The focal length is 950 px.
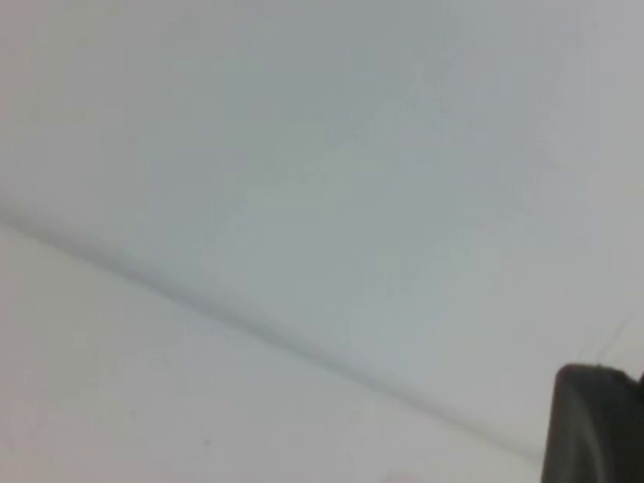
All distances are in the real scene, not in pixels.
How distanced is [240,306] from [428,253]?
0.459 ft

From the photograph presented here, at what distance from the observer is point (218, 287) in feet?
2.215

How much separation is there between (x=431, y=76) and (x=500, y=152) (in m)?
0.075

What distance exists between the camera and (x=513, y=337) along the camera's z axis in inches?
28.29

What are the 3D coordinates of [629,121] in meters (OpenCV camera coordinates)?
(0.204, -0.080, 0.650)

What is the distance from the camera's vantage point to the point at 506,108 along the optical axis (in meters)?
0.637

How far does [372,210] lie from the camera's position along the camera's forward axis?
660 millimetres

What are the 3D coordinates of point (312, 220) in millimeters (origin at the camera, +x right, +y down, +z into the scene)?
(-6, -15, 659)

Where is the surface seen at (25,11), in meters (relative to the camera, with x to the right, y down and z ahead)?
(-0.182, -0.141, 0.576)

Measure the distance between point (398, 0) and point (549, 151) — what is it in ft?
0.492

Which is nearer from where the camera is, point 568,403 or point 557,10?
point 568,403

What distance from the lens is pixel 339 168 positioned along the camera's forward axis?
64.3cm

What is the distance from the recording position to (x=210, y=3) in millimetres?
584

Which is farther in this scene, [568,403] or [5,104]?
[5,104]

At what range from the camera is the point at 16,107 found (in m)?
0.603

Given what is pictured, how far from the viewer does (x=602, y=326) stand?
72.2 centimetres

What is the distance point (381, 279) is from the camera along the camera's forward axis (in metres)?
0.685

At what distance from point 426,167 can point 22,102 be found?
27.1cm

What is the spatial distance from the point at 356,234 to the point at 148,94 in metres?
0.174

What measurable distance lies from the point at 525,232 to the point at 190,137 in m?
0.245
